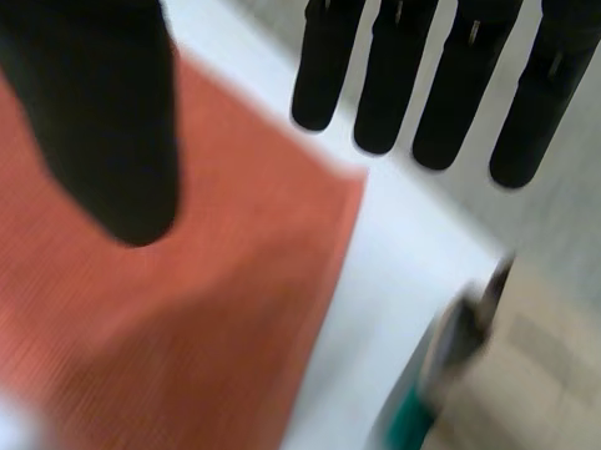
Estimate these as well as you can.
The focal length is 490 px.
Query: I want to know how far pixel (395, 289) is from the camera. (in millimetres) Digits only.
Result: 425
Query: Order pixel (392, 256) and pixel (407, 402) by distance to the camera: which is closest?
Result: pixel (407, 402)
Query: Depth of pixel (466, 216) from the viewer (millimetres)? Digits only.
Result: 633
Query: Checking: how far is pixel (466, 216) from pixel (395, 289) (millimetres)? Digits only.
Result: 258
Query: Identify the one closer to the camera: pixel (296, 318) or pixel (339, 141).
Result: pixel (296, 318)
Query: Looking at this photo, what's the depth of pixel (16, 258) (millimetres)? Digits only.
Result: 240
